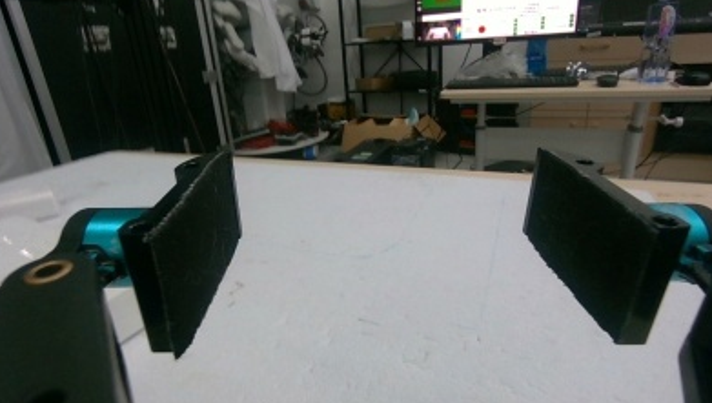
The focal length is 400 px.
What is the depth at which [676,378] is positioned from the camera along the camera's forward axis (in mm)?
179

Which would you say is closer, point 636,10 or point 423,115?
point 636,10

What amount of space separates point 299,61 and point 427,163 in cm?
171.0

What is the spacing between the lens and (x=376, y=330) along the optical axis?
221 millimetres

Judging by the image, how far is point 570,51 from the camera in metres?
2.115

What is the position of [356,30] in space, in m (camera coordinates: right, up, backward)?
(-0.001, 1.443, -3.303)

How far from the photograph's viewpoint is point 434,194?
1.316 feet

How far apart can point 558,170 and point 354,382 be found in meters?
0.139

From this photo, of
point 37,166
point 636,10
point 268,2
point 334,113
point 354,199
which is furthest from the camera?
point 334,113

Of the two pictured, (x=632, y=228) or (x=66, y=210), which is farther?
(x=66, y=210)

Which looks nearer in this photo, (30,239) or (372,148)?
(30,239)

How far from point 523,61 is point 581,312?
5.388 ft

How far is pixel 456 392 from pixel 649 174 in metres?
2.377

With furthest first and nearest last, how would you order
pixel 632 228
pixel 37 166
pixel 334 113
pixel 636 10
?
pixel 334 113 > pixel 37 166 > pixel 636 10 > pixel 632 228

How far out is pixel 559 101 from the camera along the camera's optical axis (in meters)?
1.249

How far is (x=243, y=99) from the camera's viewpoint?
122.31 inches

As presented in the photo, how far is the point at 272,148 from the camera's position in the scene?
294.8 centimetres

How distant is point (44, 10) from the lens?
1.477 m

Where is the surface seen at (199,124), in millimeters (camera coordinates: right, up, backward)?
(-1018, 497, -2545)

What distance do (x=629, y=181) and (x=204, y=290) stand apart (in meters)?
0.448

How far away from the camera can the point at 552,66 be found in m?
2.157

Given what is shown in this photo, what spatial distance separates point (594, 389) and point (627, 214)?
13.7 cm

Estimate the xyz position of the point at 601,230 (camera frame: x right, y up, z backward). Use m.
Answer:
(0.052, -0.006, -0.085)
